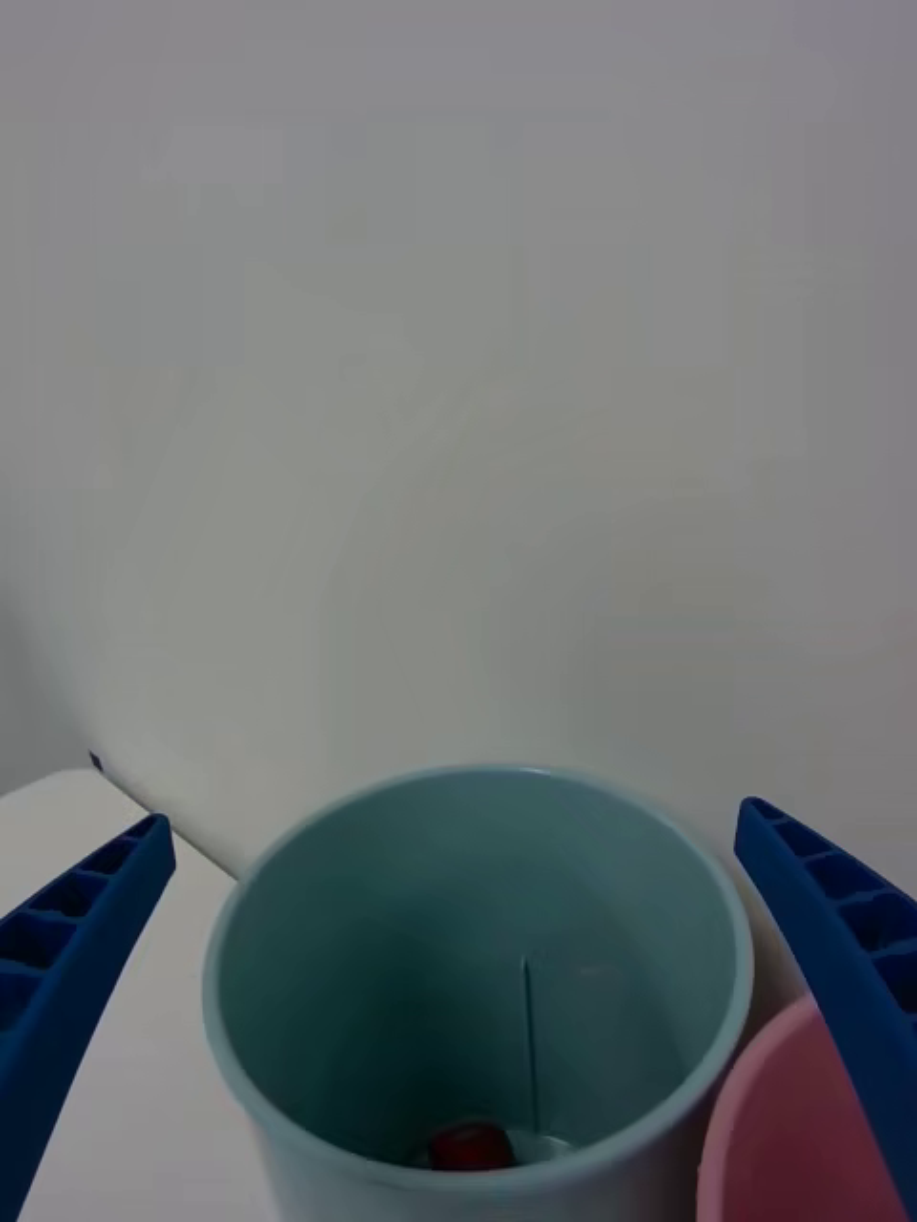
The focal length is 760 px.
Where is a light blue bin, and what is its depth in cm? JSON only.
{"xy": [287, 1072], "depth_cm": 27.0}
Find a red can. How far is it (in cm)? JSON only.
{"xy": [465, 1148], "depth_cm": 35.4}
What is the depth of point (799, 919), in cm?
11.2
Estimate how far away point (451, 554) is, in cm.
31.5
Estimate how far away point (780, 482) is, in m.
0.214
